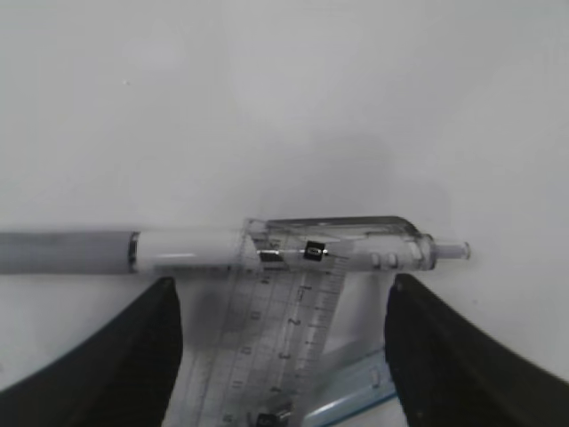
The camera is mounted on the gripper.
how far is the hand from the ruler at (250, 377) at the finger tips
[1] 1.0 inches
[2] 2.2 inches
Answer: [1] 1.0 inches
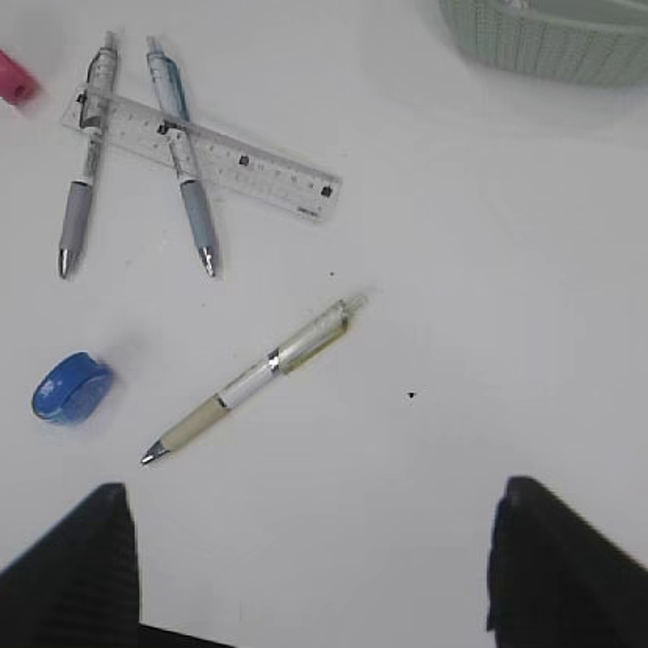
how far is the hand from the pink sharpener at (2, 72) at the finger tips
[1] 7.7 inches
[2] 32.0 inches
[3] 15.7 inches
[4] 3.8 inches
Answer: [3] 15.7 inches
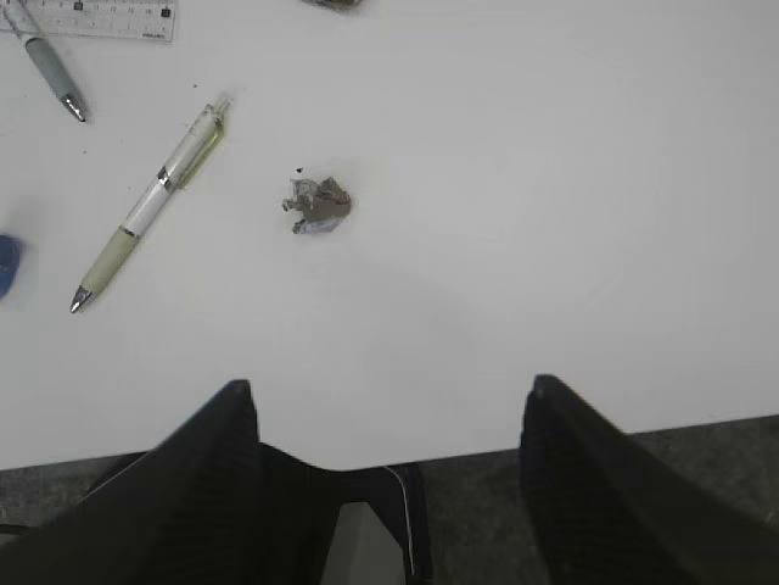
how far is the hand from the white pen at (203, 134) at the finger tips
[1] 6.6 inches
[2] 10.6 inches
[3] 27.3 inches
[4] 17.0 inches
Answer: [2] 10.6 inches
